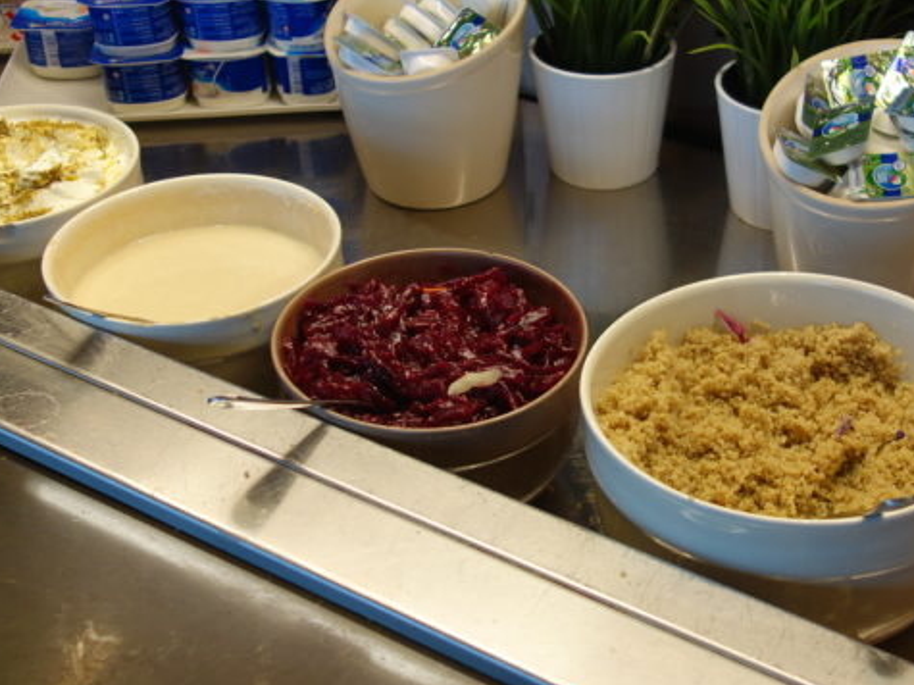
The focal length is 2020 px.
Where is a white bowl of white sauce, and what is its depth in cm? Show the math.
Location: (195, 262)
Edges: (45, 281), (341, 237)
Size in the image = √((341 - 45)² + (281 - 237)²) = 299 px
True size ≈ 18.4 cm
Distance from the camera = focal length · true size / size in the image = 2020 · 18.4 / 299 = 124.3 cm
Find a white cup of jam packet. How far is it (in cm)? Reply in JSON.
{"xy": [878, 224], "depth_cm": 115.2}
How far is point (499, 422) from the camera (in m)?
1.067
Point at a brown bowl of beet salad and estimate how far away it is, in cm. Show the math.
Location: (437, 355)
Edges: (276, 333), (580, 370)
Size in the image = √((580 - 276)² + (370 - 333)²) = 306 px
True size ≈ 17.1 cm
Distance from the camera = focal length · true size / size in the image = 2020 · 17.1 / 306 = 112.9 cm
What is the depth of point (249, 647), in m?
0.980
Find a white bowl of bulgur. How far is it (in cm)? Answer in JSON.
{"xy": [797, 431], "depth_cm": 105.9}
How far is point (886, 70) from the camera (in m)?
1.203
